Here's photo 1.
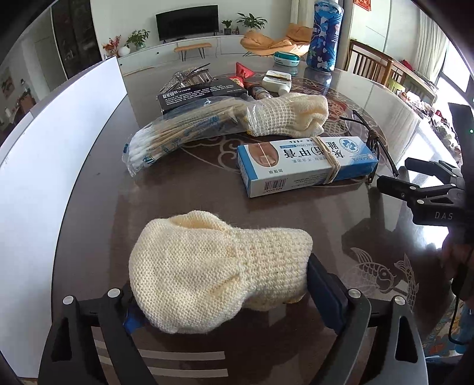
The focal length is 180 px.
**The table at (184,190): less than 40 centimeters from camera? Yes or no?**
Yes

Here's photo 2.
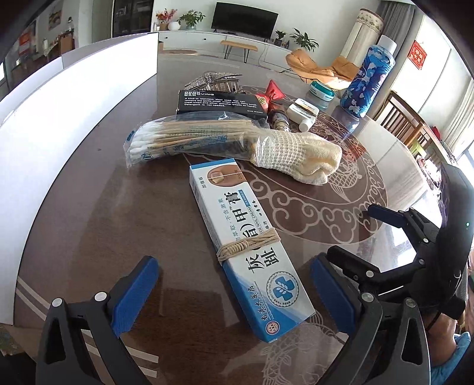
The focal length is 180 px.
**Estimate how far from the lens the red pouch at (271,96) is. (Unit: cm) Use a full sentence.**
The camera sees the red pouch at (271,96) at a depth of 26.0 centimeters.

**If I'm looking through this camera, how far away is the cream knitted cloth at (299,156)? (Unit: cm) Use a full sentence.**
The z-distance from the camera to the cream knitted cloth at (299,156) is 17.3 centimeters.

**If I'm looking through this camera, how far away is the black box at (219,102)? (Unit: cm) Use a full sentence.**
From where the picture was taken, the black box at (219,102) is about 18.7 centimeters away.

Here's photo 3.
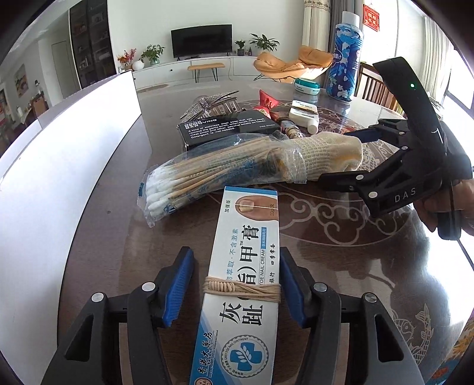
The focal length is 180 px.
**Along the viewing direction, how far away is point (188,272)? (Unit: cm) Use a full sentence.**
Point (188,272) has a depth from the camera of 10.6 centimeters.

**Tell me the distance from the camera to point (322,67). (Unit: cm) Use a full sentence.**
The distance from the camera to point (322,67) comes out to 140.3 centimeters.

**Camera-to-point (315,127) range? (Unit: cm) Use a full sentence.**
In this image, the depth of point (315,127) is roughly 22.7 centimeters.

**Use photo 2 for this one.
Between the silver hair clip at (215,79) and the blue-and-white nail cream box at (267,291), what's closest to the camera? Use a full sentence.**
Of the blue-and-white nail cream box at (267,291) and the silver hair clip at (215,79), the one nearer the lens is the blue-and-white nail cream box.

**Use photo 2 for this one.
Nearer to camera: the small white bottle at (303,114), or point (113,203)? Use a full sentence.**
Of the small white bottle at (303,114) and point (113,203), nearest the camera position is point (113,203).

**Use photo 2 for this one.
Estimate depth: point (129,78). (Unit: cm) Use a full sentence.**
In camera coordinates, point (129,78) has a depth of 21.0 centimeters.

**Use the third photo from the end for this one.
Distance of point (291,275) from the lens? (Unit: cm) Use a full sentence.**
The camera is separated from point (291,275) by 8.3 centimeters.

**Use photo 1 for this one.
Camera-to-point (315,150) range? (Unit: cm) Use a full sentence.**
The distance from the camera to point (315,150) is 14.4 centimeters.

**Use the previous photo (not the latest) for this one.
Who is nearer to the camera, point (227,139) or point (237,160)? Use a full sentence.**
Between point (227,139) and point (237,160), the one more in the foreground is point (227,139).

